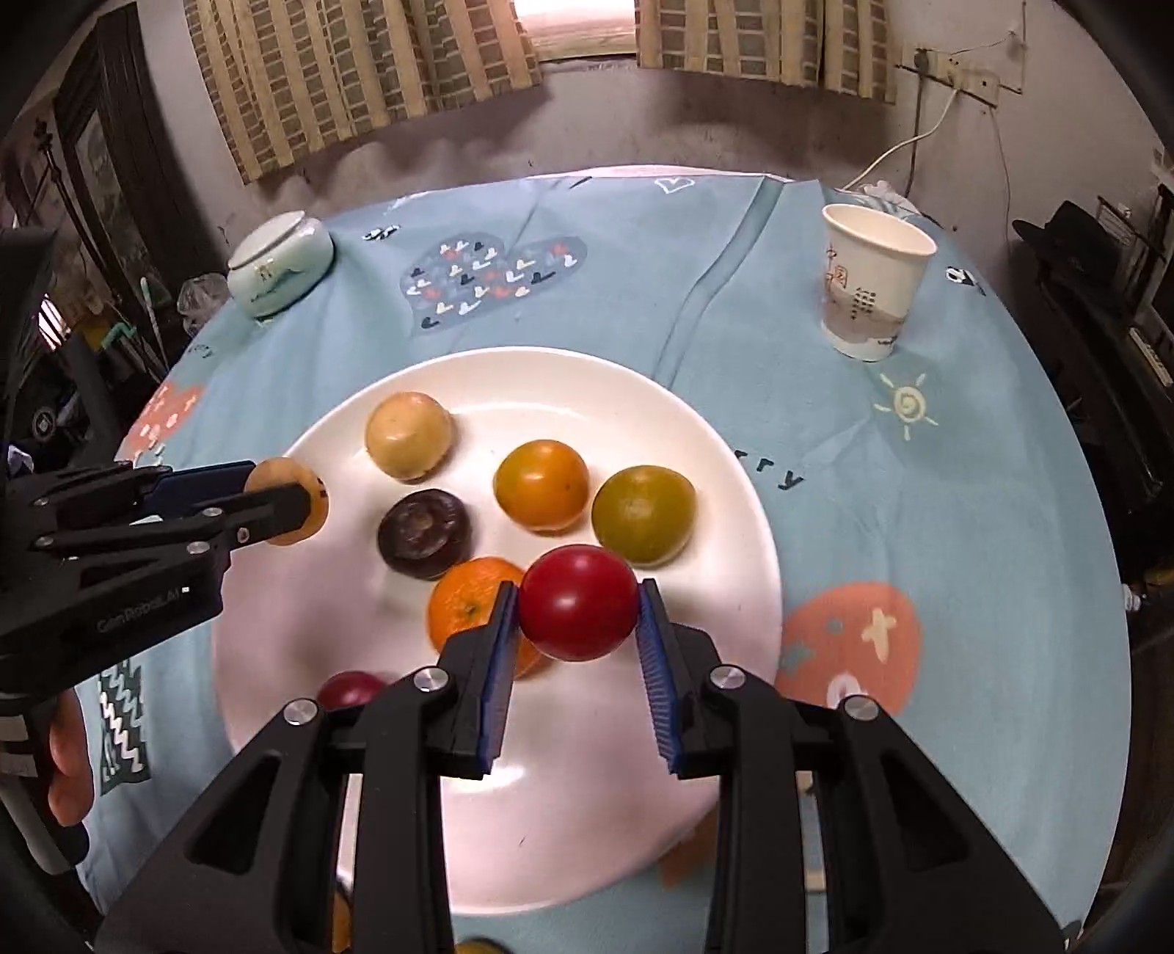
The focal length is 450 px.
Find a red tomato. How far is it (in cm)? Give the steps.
Location: (577, 597)
Endpoints: (518, 602), (637, 602)
Span in the image = 637 - 518 = 119 px
Real span ≈ 3.0 cm
Depth = focal length · real span / span in the image = 450 · 3.0 / 119 = 11.3 cm
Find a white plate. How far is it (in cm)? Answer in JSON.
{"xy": [580, 803], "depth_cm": 13.3}
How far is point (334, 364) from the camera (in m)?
0.306
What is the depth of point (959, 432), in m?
0.187
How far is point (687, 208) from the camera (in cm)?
35.5
